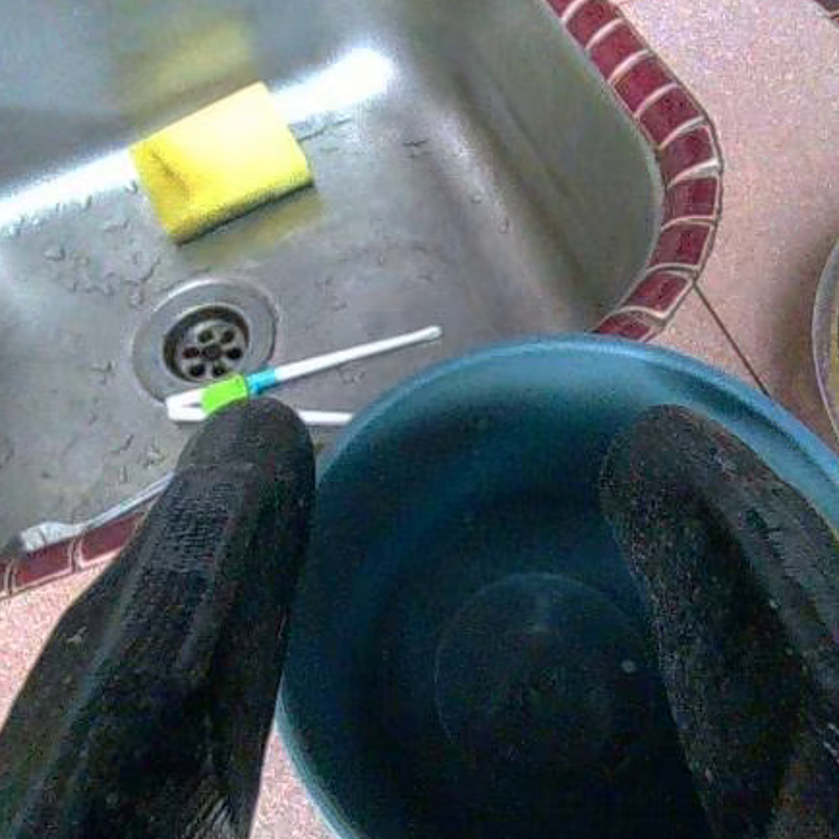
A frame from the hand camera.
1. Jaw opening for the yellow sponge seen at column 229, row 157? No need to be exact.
4 in
